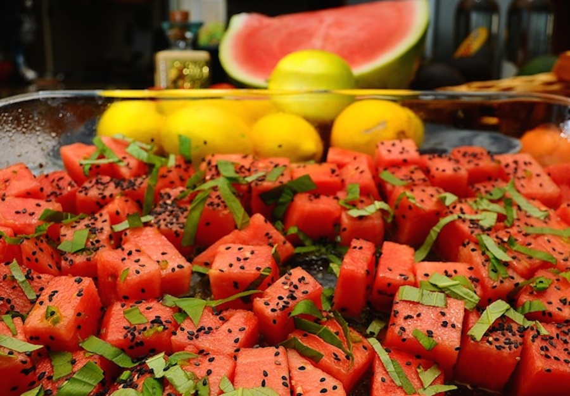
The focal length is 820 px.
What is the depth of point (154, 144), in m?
0.67
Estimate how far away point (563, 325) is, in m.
0.49
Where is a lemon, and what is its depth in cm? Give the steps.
Location: (373, 125)
Edges: (331, 130), (420, 120)
Size in pixels = √((420 − 331)² + (130 − 120)²) = 90 px
Real size ≈ 7.3 cm
Depth = focal length × real size ÷ size in pixels = 820 × 7.3 ÷ 90 = 66.5 cm
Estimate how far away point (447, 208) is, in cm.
58.4
